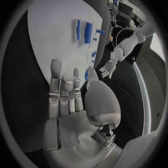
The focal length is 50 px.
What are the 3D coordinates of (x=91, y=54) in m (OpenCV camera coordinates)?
(0.058, -0.153, 0.279)

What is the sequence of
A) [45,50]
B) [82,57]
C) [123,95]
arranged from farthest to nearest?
[123,95] > [82,57] > [45,50]

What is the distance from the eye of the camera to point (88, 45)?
20.4 centimetres

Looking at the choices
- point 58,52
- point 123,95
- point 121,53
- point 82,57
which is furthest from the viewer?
point 123,95

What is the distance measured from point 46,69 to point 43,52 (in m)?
0.04

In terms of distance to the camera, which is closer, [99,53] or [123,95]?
[99,53]

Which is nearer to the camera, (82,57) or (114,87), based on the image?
(82,57)

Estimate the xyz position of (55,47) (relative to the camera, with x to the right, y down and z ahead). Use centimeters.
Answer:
(-6.5, -6.9, 8.9)

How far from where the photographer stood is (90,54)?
0.27 m

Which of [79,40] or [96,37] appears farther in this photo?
[96,37]

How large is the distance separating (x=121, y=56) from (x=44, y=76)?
49.5 centimetres

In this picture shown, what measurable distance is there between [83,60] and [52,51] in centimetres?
17.1

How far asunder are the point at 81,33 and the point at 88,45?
0.08 m

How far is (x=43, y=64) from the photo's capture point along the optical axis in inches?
3.13

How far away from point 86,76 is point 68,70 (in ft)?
0.64

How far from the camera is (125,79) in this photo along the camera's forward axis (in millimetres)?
1054

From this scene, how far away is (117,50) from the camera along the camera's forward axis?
29.7cm

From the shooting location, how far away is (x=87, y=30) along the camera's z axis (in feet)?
0.38

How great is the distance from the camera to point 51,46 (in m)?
0.08

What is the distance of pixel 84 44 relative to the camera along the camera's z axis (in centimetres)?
17.6

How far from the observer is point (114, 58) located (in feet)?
1.11

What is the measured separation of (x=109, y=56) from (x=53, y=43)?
2178 millimetres

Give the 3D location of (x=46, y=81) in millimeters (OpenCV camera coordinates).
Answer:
(-98, -4, 107)
